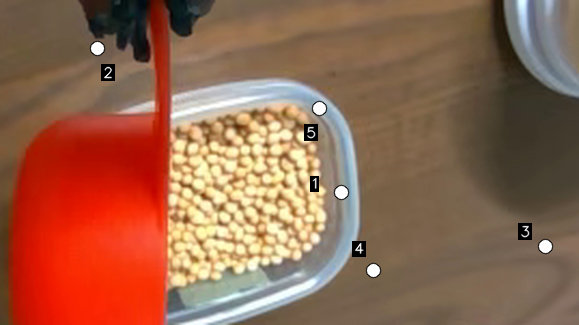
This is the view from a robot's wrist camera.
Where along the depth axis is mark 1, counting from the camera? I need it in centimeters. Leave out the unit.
36.4
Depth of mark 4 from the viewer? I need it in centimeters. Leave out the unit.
47.6
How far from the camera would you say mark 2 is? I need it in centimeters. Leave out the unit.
36.0
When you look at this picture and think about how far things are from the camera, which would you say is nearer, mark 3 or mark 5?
mark 5
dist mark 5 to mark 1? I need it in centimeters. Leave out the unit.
4.8
